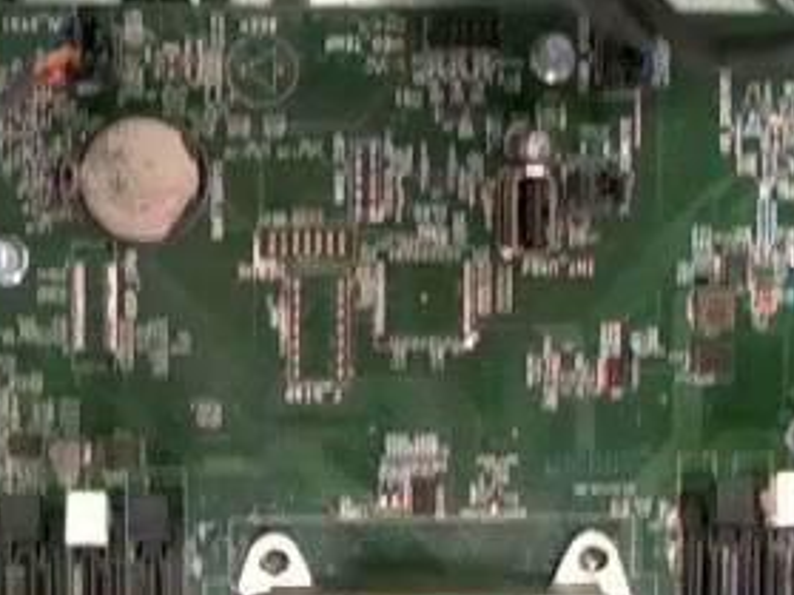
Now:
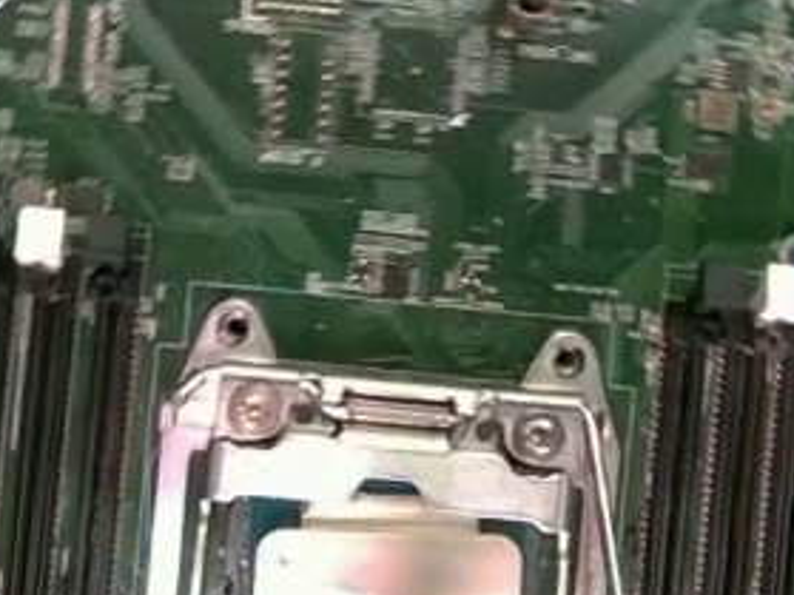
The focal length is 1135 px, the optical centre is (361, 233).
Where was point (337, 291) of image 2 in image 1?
[368, 515]
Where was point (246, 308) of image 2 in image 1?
[284, 541]
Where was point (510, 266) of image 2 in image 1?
[530, 474]
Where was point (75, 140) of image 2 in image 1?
[105, 397]
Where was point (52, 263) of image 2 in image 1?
[99, 540]
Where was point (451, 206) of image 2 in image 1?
[469, 423]
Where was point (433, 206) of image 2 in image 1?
[453, 425]
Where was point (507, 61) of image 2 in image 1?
[511, 279]
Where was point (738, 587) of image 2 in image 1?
out of view
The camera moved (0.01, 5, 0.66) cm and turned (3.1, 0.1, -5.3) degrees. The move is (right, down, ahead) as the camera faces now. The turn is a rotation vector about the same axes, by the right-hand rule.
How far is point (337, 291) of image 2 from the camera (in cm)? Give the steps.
Same point in image 1: (368, 515)
Lens distortion: small
Corrected for the turn = (368, 515) rotated by (-3.1, -0.1, 5.3) degrees = (337, 580)
Shift in y = 580 - 291 = 289 px
Pixels from centre = 580 - 233 = 347 px
Depth = (focal length × move down - pixels from centre × move ahead) / shift = (1135 × 5 - 347 × 0.66) / 289 = (5675 - 229.02) / 289 = 5445.98 / 289 = 18.8 cm
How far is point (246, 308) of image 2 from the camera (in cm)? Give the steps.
Same point in image 1: (284, 541)
Lens distortion: small
Corrected for the turn = (284, 541) rotated by (-3.1, -0.1, 5.3) degrees = (249, 599)
Shift in y = 599 - 308 = 291 px
Pixels from centre = 599 - 233 = 366 px
Depth = (focal length × move down - pixels from centre × move ahead) / shift = (1135 × 5 - 366 × 0.66) / 291 = (5675 - 241.56) / 291 = 5433.44 / 291 = 18.7 cm
